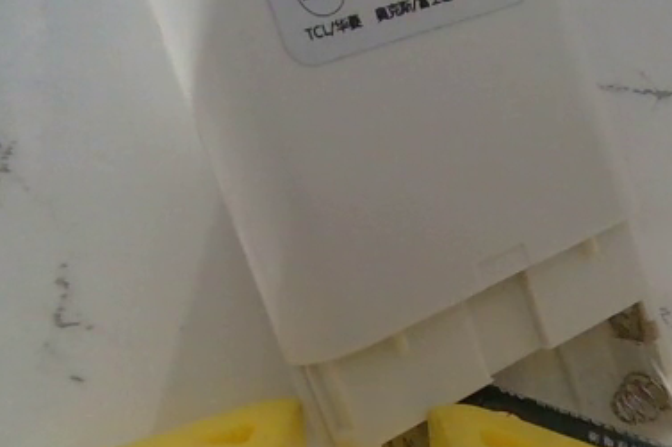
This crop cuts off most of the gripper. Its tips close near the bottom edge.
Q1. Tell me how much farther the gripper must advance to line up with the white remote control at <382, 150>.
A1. About 0.008 metres.

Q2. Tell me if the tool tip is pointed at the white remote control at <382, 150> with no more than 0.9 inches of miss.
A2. No.

